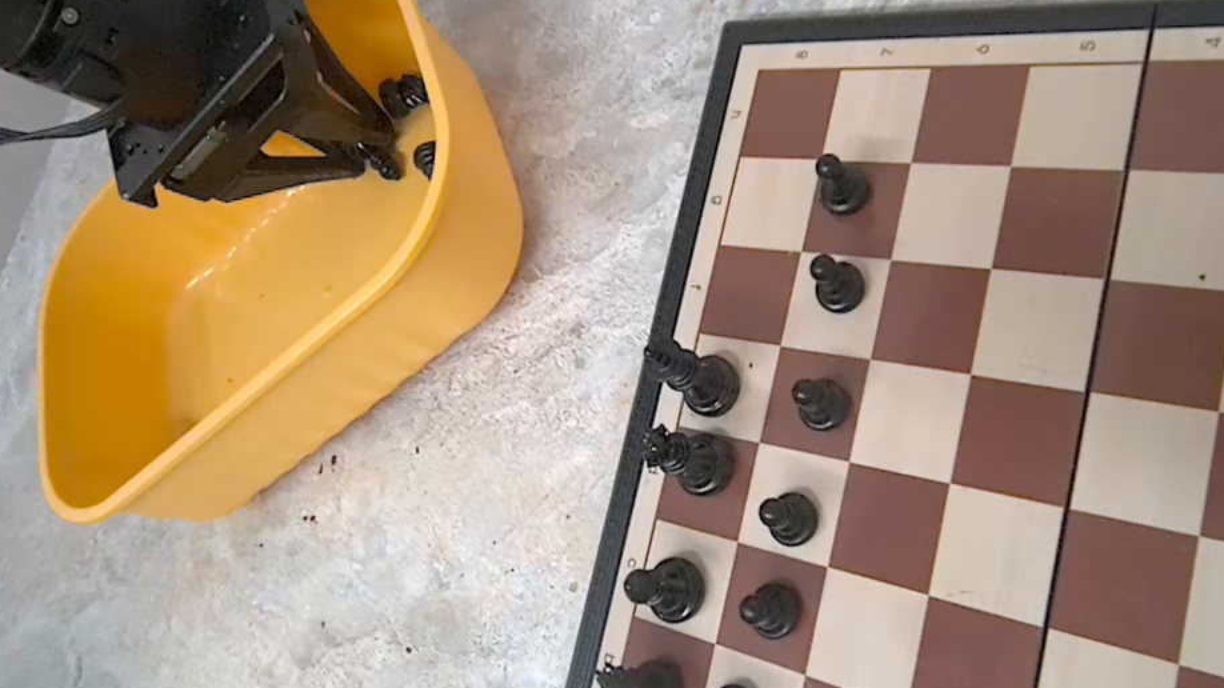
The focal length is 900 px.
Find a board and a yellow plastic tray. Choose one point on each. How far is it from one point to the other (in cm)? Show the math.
Board: at (1116, 583), depth ≈ 24.0 cm
Yellow plastic tray: at (236, 322), depth ≈ 46.4 cm
Gap in the image plane ≈ 34.6 cm
Depth gap = 46.4 − 24.0 = 22.4 cm
Total distance = √(gap in the image plane² + depth gap²) = √(34.6² + 22.4²) = 41.2 cm
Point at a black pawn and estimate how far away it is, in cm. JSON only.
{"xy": [832, 276], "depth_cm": 28.9}
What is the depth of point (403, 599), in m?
0.376
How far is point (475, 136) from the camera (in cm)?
34.9
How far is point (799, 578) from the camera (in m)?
0.282
